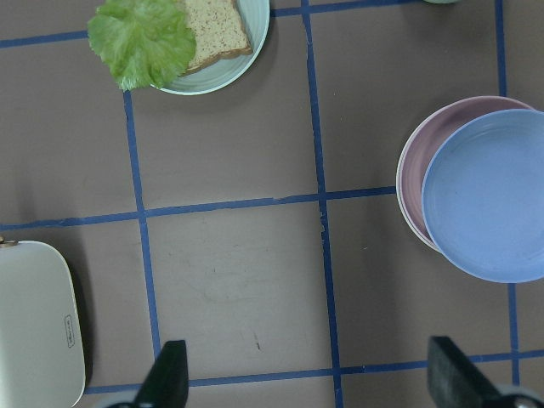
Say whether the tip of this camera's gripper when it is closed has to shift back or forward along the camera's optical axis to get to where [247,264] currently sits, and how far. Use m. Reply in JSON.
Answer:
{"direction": "forward", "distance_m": 0.370}

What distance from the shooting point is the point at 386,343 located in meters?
0.54

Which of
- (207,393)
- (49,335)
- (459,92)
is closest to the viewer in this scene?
(49,335)

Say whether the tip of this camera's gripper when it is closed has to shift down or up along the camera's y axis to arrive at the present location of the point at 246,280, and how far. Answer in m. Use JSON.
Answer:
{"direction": "down", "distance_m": 0.043}

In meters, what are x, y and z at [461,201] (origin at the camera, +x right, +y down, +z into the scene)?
(0.244, -0.005, 0.512)

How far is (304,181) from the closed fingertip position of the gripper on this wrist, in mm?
373

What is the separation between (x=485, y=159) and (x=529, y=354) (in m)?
0.27

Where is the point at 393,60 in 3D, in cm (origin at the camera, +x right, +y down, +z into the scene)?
(15.4, -18.7, 50.8)

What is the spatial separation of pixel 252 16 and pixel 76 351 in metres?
0.49

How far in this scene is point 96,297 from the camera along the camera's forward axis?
21.23 inches

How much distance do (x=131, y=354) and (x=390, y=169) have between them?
43.3 centimetres

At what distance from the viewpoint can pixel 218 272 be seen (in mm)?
532

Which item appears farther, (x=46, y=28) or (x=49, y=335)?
(x=46, y=28)

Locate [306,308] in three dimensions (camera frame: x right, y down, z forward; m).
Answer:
(0.044, 0.139, 0.534)

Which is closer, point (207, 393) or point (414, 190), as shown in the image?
point (414, 190)

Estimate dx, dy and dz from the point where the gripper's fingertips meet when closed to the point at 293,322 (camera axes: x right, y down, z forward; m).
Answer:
(0.014, 0.102, 0.375)

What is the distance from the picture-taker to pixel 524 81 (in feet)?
1.66

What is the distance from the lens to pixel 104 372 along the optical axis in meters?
0.55

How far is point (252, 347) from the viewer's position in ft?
1.77

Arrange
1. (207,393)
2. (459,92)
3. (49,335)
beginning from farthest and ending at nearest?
(207,393)
(459,92)
(49,335)

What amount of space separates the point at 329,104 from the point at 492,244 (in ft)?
0.91

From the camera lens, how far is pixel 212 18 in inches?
19.11

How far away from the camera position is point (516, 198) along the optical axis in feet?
1.67

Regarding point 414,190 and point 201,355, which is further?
point 201,355

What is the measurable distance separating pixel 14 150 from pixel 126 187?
0.16m

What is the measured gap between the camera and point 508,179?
1.668ft

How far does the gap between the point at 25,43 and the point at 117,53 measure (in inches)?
5.95
